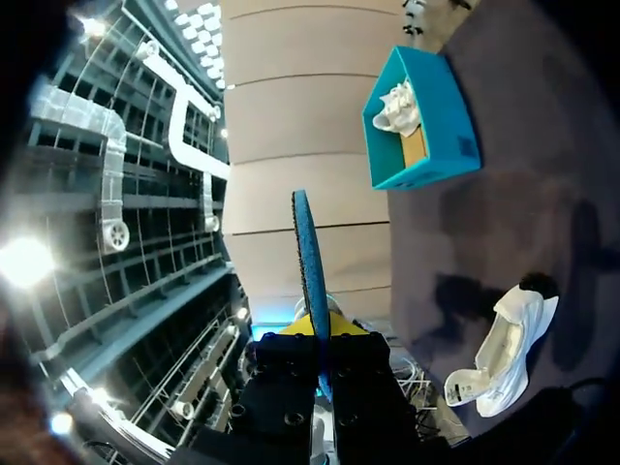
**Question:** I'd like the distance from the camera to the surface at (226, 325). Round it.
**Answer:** Roughly 6.31 meters.

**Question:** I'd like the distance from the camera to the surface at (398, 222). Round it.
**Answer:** Roughly 0.80 meters.

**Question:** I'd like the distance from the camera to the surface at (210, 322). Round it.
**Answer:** Roughly 5.72 meters.

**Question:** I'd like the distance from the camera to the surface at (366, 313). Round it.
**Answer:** Roughly 2.11 meters.

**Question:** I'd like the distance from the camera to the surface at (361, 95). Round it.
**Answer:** Roughly 1.52 meters.

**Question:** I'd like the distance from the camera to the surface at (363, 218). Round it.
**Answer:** Roughly 1.64 meters.

